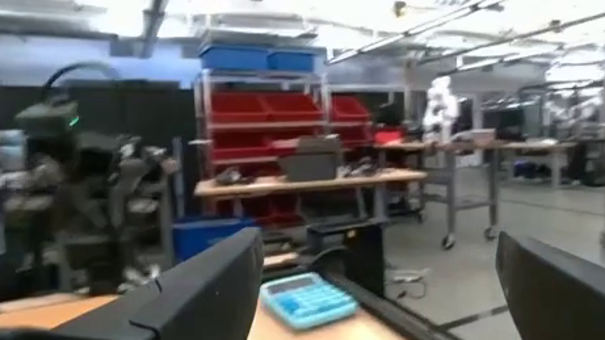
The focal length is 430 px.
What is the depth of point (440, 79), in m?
3.795
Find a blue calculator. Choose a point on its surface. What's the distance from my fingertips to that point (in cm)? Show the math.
Where the fingertips would meet: at (384, 242), depth ≈ 10.9 cm
Blue calculator: at (302, 298), depth ≈ 65.4 cm
Forward = object depth - fingertip depth = 65.4 - 10.9 = 54.5 cm
Right of the fingertips ≈ -7.2 cm
Down from the fingertips ≈ 17.9 cm
Total distance = √(forward² + right² + down²) = √(54.5² + (-7.2)² + 17.9²) = 57.8 cm
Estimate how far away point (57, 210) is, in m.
0.498
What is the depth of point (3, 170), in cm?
223.9
